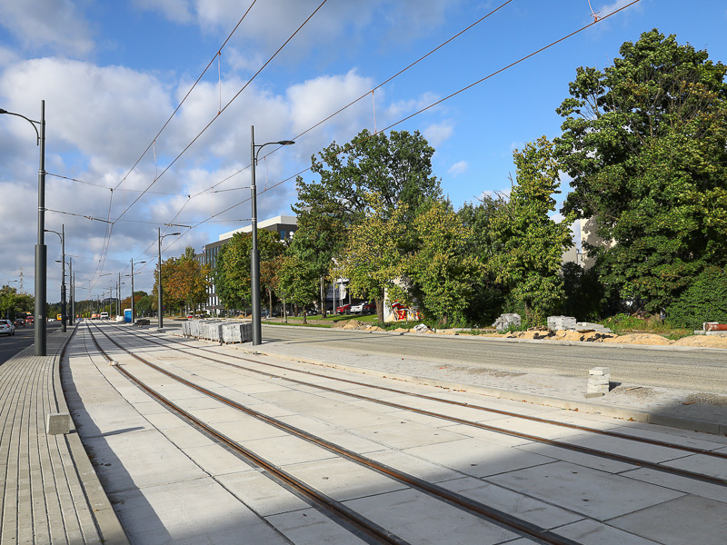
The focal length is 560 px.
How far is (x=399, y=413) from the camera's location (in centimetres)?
978

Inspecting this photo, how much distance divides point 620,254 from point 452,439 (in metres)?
28.7

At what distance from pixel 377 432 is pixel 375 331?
34036 mm

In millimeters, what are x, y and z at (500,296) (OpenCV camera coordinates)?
(9758, 1724, 39942)

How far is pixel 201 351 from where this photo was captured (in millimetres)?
25865

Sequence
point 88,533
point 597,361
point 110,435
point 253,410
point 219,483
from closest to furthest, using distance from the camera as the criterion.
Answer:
1. point 88,533
2. point 219,483
3. point 110,435
4. point 253,410
5. point 597,361

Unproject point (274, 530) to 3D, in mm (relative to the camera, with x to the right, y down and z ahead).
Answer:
(-749, 2175, 4670)

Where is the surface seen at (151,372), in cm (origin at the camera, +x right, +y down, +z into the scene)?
(-659, 312, 1708)

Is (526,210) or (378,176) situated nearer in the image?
(526,210)

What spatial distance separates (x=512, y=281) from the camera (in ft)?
111

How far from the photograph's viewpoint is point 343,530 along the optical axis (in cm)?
468

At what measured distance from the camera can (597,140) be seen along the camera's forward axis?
33830 mm

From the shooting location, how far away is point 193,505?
530 centimetres

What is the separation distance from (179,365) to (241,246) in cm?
5634

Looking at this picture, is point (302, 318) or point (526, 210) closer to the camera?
point (526, 210)

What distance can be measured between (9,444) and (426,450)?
568cm

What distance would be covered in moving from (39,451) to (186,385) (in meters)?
6.90

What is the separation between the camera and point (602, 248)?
3636cm

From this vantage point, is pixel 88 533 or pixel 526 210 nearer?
pixel 88 533

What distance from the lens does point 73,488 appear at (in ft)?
18.2

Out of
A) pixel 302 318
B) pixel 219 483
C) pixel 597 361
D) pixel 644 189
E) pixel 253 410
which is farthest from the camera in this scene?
pixel 302 318

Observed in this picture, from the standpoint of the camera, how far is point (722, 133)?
30.4 meters

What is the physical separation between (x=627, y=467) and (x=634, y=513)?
151 cm
